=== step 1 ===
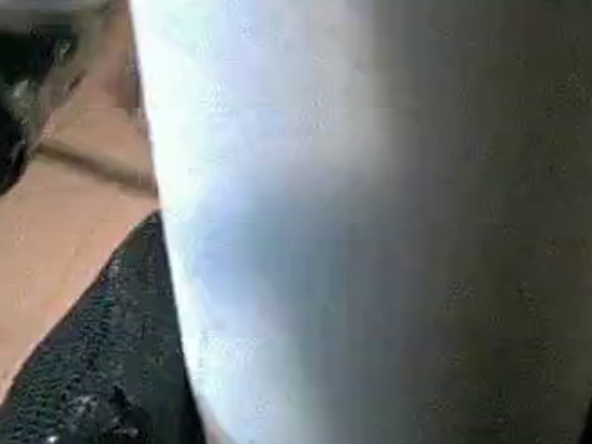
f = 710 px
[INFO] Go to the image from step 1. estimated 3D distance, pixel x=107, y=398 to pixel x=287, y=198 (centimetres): 3
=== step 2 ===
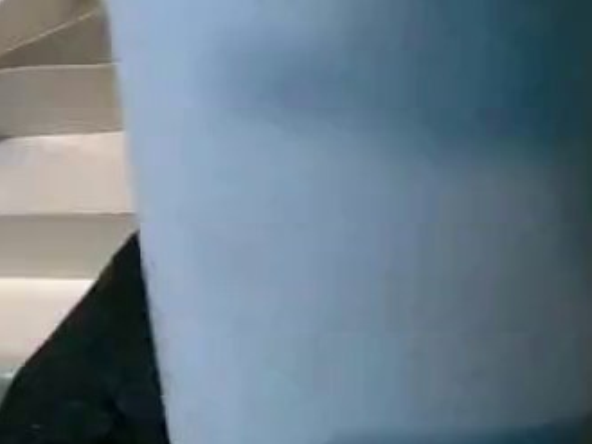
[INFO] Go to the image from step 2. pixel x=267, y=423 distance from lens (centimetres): 6
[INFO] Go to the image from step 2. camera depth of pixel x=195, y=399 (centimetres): 7
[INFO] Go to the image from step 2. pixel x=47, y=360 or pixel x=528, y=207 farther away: pixel x=47, y=360
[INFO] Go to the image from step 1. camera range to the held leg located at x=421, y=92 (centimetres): 5
